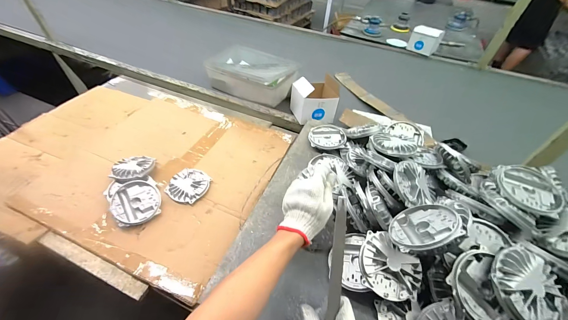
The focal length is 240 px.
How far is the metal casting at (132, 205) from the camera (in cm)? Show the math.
Edges: (109, 201), (161, 201)
Actual size: about 13.5 cm
Apparent size = 161 - 109 = 52 px
Depth = focal length * actual size / apparent size = 240 * 13.5 / 52 = 62.3 cm
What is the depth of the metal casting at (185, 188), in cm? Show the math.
Edges: (198, 169), (178, 203)
Actual size: about 10.9 cm
Apparent size = sqrt((198 - 178)^2 + (203 - 169)^2) = 39 px
Depth = focal length * actual size / apparent size = 240 * 10.9 / 39 = 67.1 cm
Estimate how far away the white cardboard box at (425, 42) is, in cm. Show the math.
Edges: (410, 34), (439, 44)
Actual size: about 16.9 cm
Apparent size = sqrt((439 - 410)^2 + (44 - 34)^2) = 31 px
Depth = focal length * actual size / apparent size = 240 * 16.9 / 31 = 130.8 cm
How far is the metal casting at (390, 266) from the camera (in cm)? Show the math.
Edges: (386, 232), (386, 300)
Actual size: about 11.8 cm
Apparent size = 300 - 232 = 68 px
Depth = focal length * actual size / apparent size = 240 * 11.8 / 68 = 41.6 cm
